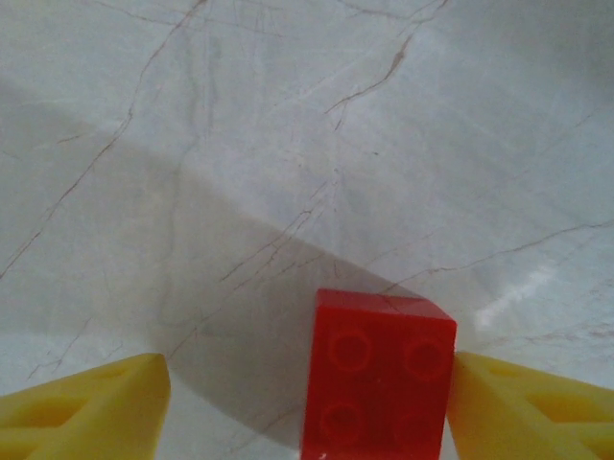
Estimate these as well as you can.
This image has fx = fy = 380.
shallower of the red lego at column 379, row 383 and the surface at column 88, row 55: The red lego at column 379, row 383
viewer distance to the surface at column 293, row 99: 0.100 metres
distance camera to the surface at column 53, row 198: 0.104 metres
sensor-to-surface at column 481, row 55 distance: 0.097 metres
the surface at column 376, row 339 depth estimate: 0.081 metres
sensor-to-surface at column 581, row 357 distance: 0.101 metres
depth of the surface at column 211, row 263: 0.103 metres
